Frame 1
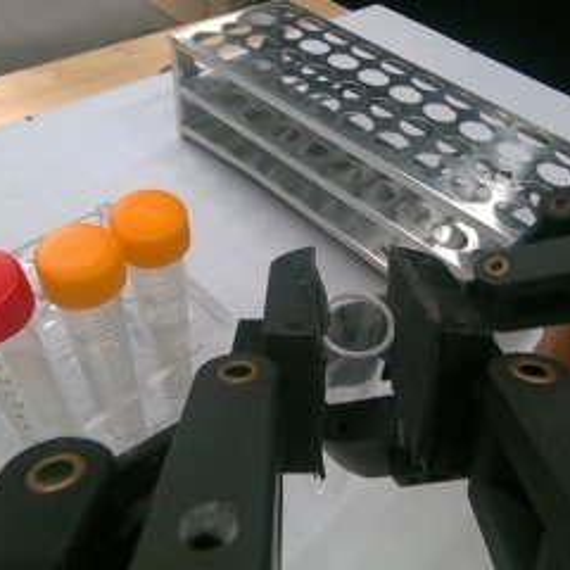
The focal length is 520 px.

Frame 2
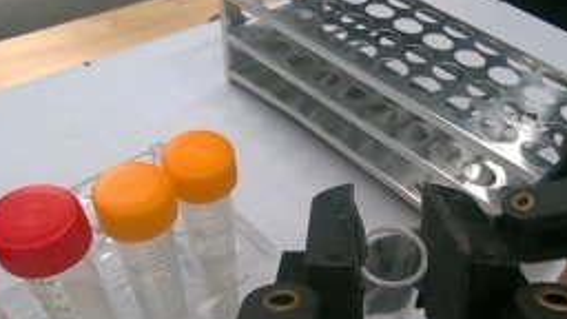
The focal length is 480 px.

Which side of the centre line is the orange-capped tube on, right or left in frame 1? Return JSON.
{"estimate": "left"}
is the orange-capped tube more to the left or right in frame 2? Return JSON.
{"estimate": "left"}
